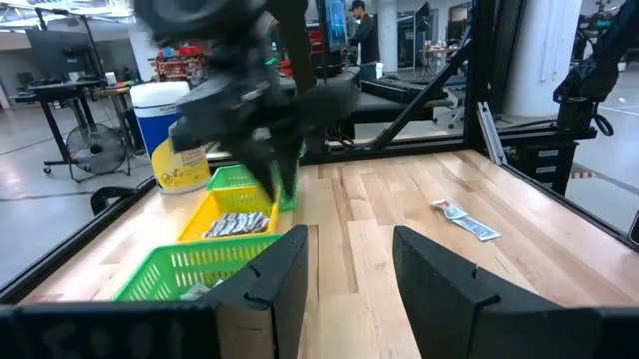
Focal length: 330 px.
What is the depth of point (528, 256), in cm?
41.3
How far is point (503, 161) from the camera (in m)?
0.709
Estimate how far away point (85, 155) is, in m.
3.334
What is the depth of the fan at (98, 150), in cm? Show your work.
Physical span ≈ 54.6 cm
Edges: (69, 156), (124, 146)
Span in the image = √((124 − 69)² + (156 − 146)²) = 56 px
Depth = focal length × physical span / span in the image = 330 × 54.6 / 56 = 321.8 cm
